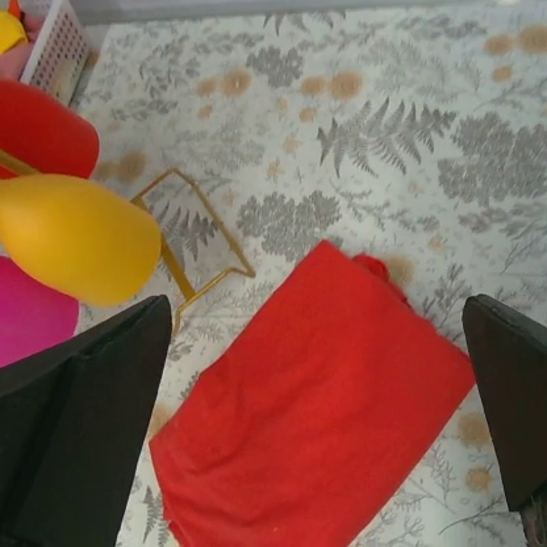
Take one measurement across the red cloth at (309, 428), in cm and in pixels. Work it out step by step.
Actual size ≈ 19.8 cm
Edges: (225, 353), (387, 499)
Size in pixels = √((387 − 225)² + (499 − 353)²) = 218 px
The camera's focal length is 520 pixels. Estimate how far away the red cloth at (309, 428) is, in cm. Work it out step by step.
Depth = focal length × actual size ÷ size in pixels = 520 × 19.8 ÷ 218 = 47.2 cm
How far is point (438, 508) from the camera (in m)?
0.433
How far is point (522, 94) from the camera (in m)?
0.541
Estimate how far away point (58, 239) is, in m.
0.321
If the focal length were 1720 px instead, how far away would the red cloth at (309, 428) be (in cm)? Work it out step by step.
Depth = focal length × actual size ÷ size in pixels = 1720 × 19.8 ÷ 218 = 156.2 cm
